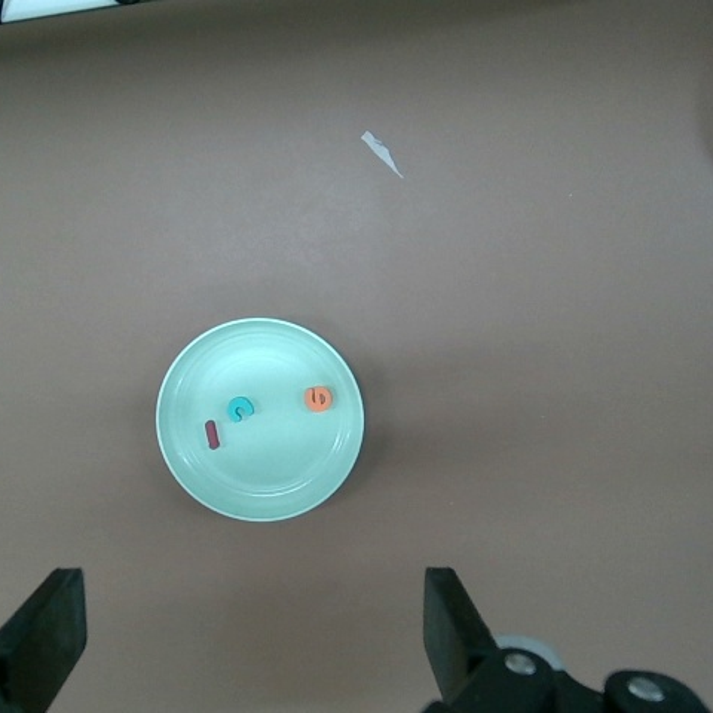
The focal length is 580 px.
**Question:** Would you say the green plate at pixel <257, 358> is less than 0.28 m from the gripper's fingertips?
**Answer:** No

